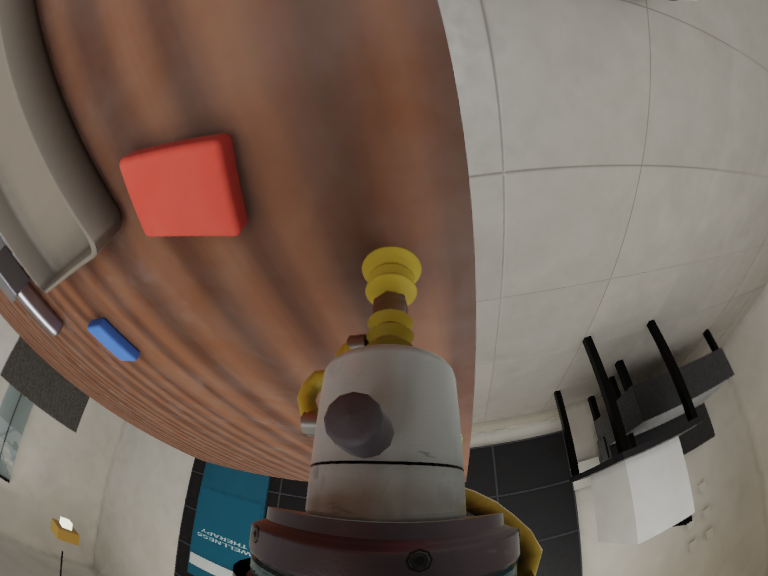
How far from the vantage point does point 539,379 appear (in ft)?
5.978

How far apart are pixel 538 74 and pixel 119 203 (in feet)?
3.067

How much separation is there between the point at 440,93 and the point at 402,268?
0.210 feet

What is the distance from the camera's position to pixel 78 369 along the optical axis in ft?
1.011

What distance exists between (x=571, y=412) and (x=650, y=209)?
7.227ft

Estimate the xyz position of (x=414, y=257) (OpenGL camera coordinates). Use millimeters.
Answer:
(12, 12, -115)

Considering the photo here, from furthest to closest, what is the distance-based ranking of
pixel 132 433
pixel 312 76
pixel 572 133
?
pixel 132 433 → pixel 572 133 → pixel 312 76

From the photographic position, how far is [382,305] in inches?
3.95

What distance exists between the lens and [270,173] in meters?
0.091

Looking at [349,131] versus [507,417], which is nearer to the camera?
[349,131]

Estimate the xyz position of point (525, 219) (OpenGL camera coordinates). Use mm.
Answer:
(509, 246, -937)

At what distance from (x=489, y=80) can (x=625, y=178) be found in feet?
2.115

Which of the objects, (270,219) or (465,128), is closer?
(270,219)

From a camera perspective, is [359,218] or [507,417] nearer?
[359,218]

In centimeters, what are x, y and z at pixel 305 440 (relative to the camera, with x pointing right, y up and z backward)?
(-10.3, -20.0, -33.5)

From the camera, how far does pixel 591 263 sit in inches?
41.57

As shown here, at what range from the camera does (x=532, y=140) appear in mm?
730

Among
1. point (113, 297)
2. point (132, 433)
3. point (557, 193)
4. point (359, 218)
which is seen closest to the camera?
point (359, 218)

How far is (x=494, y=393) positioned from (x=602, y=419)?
120.2cm

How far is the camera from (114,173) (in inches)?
3.26

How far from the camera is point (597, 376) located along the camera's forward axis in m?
1.285

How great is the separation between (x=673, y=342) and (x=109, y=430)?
7.582 m

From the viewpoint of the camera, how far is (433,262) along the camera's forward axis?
118 mm
